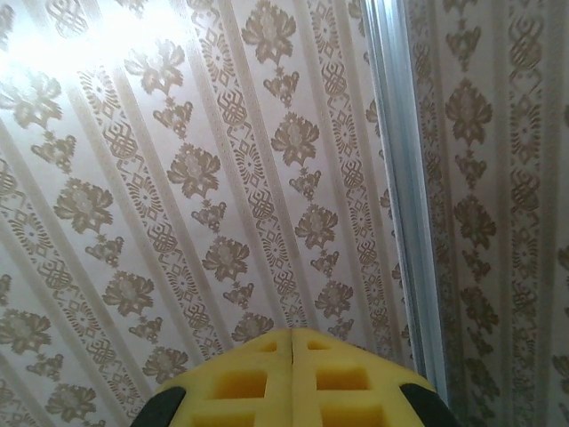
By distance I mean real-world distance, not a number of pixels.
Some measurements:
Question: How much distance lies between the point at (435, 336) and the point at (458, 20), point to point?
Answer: 50.0 cm

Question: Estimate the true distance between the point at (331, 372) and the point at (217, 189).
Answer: 41.2 cm

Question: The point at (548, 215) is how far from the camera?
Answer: 32.2 cm

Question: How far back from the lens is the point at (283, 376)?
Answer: 6.6 cm

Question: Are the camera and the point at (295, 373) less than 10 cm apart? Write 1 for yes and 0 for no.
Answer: 1

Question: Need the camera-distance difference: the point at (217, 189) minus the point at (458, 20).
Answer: 11.9 cm

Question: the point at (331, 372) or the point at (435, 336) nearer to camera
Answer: the point at (331, 372)

